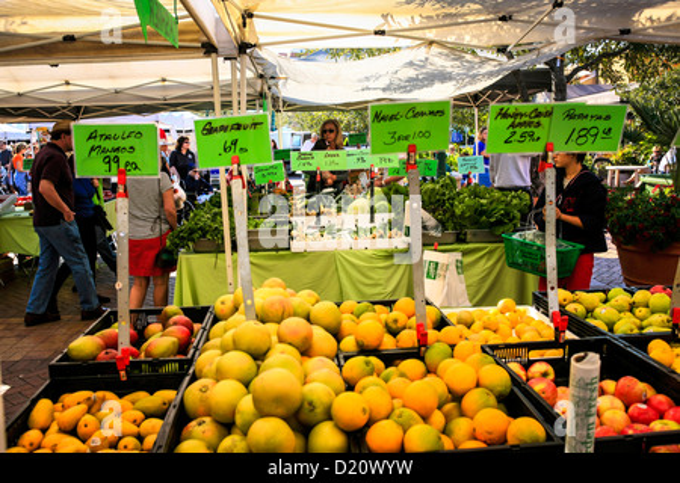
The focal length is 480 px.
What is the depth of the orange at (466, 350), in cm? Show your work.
Edge pixels: (454, 357), (478, 343)
True span ≈ 11.9 cm
Apparent span = √((478 - 454)² + (357 - 343)²) = 28 px
Depth = focal length × true span / apparent span = 480 × 11.9 / 28 = 204.0 cm
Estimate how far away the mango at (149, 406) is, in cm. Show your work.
Edge pixels: (134, 406), (168, 406)
True span ≈ 13.6 cm
Apparent span = 168 - 134 = 34 px
Depth = focal length × true span / apparent span = 480 × 13.6 / 34 = 192.0 cm
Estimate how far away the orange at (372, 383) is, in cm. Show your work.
Edge pixels: (353, 388), (385, 382)
True span ≈ 11.5 cm
Apparent span = √((385 - 353)² + (388 - 382)²) = 33 px
Depth = focal length × true span / apparent span = 480 × 11.5 / 33 = 167.3 cm
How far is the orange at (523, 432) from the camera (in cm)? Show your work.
Edge pixels: (506, 433), (546, 434)
True span ≈ 12.3 cm
Apparent span = √((546 - 506)² + (434 - 433)²) = 40 px
Depth = focal length × true span / apparent span = 480 × 12.3 / 40 = 147.6 cm
